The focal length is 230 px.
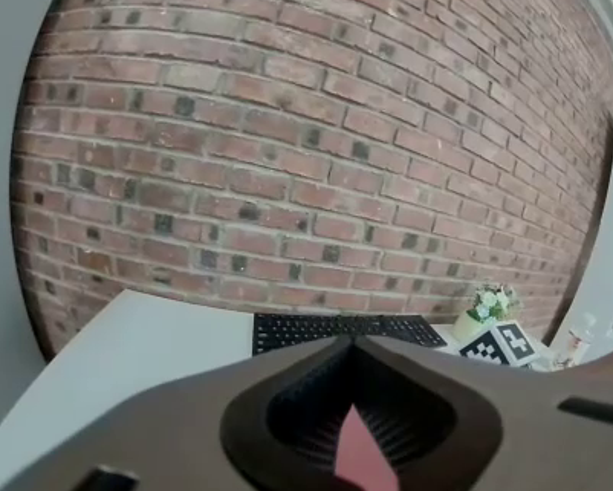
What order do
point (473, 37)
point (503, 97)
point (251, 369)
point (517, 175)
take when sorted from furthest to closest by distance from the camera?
point (517, 175), point (503, 97), point (473, 37), point (251, 369)

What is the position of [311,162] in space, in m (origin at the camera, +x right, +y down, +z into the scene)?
(0.006, -0.166, 0.448)

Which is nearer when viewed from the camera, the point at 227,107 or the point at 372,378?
the point at 372,378

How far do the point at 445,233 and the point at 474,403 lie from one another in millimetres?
592

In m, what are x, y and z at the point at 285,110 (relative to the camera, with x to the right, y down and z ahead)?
(-0.049, -0.259, 0.410)

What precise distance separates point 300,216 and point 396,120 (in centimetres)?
30.0

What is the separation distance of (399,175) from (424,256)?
0.748 feet

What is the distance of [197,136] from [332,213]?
311 millimetres

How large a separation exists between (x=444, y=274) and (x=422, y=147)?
1.187 feet

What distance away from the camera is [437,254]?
557 millimetres

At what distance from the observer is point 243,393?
0.215 feet

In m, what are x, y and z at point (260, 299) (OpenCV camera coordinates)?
(-0.106, 0.122, 0.532)

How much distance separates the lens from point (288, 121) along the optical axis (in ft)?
1.367

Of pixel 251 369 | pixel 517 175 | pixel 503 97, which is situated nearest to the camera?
pixel 251 369

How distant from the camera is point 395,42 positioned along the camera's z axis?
37.0 centimetres

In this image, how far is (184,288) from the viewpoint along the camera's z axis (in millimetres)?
504

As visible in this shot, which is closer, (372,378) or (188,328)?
(372,378)

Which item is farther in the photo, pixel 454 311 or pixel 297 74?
pixel 454 311

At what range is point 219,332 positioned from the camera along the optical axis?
17.55 inches

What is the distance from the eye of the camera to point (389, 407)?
0.078 meters

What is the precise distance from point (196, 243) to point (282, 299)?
8.76 inches

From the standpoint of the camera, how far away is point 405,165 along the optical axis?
46.9 centimetres

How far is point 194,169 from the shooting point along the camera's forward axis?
428mm
